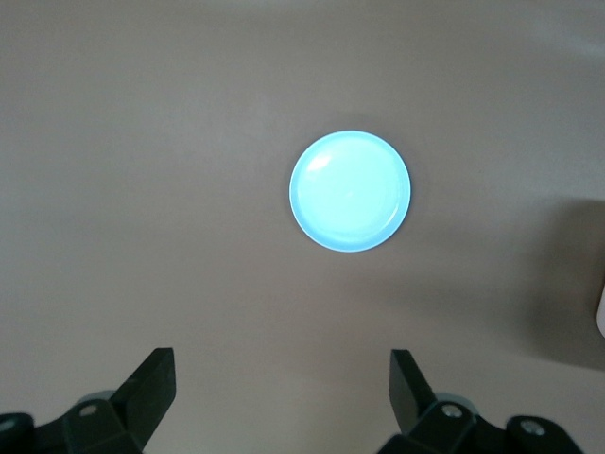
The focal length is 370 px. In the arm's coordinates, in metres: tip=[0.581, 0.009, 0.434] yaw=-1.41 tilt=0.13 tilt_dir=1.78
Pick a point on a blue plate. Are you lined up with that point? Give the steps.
Blue plate: at (350, 192)
Going straight down, the gripper lands at: (333, 244)
Offset right in the picture ≈ 0.026 m
Offset up in the picture ≈ 0.082 m
Picture right, in the arm's axes = (cos(yaw), sin(yaw)) = (cos(-1.41), sin(-1.41)) = (0.160, -0.987)
Picture up, in the arm's axes = (-sin(yaw), cos(yaw)) = (0.987, 0.160)
Move = offset right × picture right + offset up × picture up = 0.026 × (0.160, -0.987) + 0.082 × (0.987, 0.160) = (0.085, -0.013) m
New position = tip + move = (0.581, 0.009) + (0.085, -0.013) = (0.666, -0.004) m
Length of the move = √(0.085² + (-0.013)²) = 0.086 m
Lined up (within 0.02 m)? 0.086 ≥ 0.02, so no
